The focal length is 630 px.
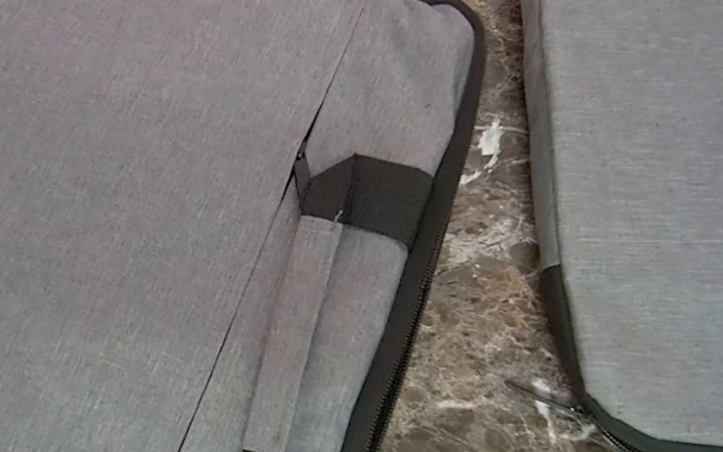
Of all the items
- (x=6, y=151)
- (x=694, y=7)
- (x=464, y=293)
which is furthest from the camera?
(x=694, y=7)

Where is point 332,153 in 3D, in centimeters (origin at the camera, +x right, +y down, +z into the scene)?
(-1.7, -3.3, 31.8)

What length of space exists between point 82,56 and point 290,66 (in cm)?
10.9

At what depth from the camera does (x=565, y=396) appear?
1.063 ft

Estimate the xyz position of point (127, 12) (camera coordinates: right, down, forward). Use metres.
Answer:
(-0.129, -0.109, 0.333)

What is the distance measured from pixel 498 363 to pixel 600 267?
6.2cm

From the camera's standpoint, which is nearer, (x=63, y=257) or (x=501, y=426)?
(x=63, y=257)

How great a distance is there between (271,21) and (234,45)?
0.082 ft

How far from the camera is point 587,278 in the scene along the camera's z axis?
1.062 ft

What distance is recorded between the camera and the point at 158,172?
0.295m

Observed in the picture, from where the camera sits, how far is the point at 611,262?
32.9cm

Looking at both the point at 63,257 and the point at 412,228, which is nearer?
the point at 63,257

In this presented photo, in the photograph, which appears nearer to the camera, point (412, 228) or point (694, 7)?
point (412, 228)

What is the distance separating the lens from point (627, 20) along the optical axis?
1.272ft

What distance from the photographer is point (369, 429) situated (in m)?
0.265

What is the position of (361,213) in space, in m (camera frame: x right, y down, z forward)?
(-0.003, -0.005, 0.305)

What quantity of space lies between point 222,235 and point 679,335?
21.0 cm

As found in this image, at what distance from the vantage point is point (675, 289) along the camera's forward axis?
1.071ft

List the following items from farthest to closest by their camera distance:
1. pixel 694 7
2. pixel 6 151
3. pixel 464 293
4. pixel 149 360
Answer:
pixel 694 7, pixel 464 293, pixel 6 151, pixel 149 360

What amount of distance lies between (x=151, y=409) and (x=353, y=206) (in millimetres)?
128

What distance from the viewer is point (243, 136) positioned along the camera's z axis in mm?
311

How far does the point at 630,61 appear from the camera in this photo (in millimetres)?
379

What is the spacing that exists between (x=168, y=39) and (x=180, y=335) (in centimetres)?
15.3
